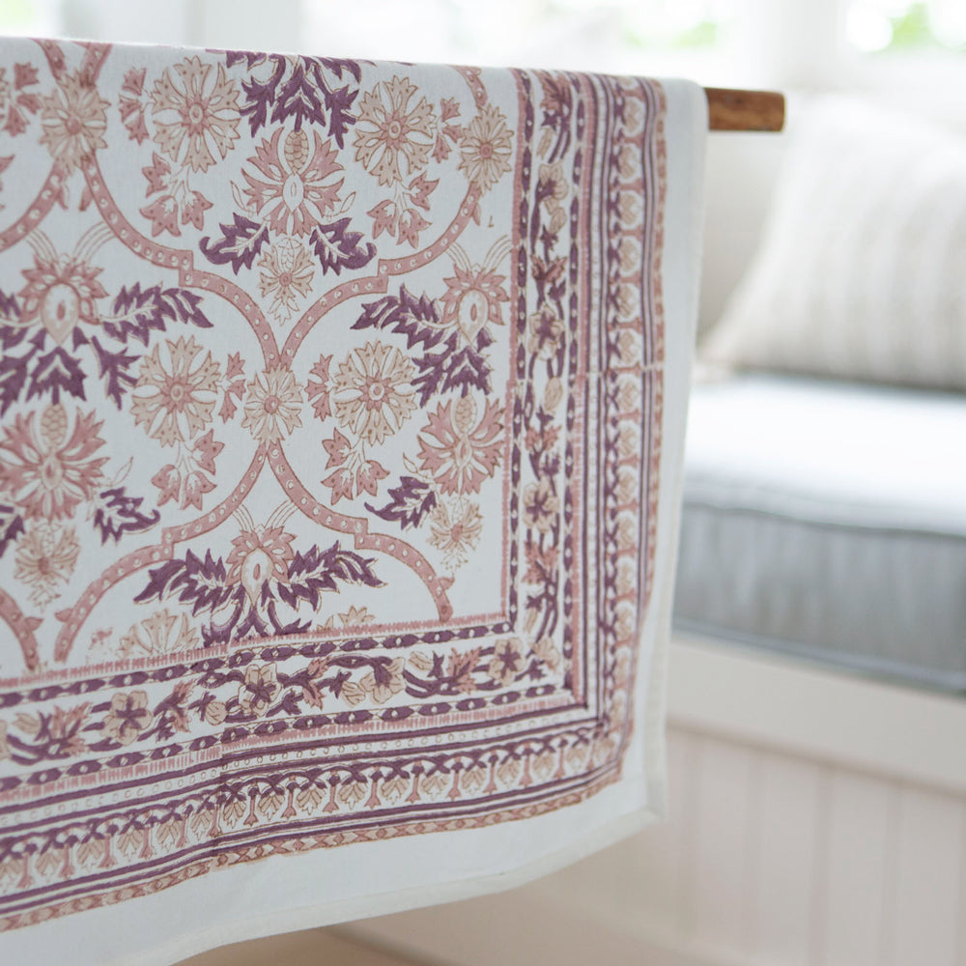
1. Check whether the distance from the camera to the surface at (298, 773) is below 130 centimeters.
yes
